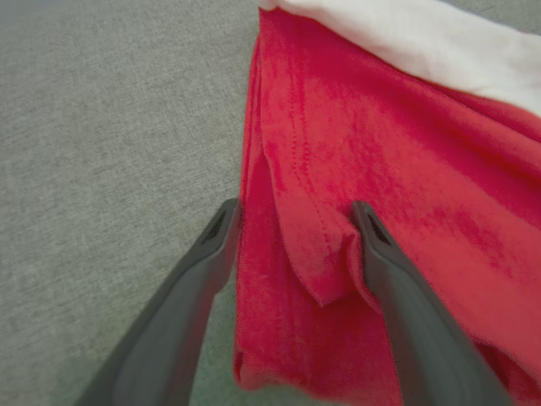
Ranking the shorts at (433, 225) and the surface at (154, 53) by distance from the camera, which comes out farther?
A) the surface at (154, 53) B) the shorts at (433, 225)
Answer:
A
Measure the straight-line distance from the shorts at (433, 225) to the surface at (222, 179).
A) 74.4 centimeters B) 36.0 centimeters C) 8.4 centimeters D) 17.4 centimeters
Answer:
C
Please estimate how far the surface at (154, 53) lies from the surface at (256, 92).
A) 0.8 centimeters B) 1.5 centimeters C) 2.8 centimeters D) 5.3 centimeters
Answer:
D
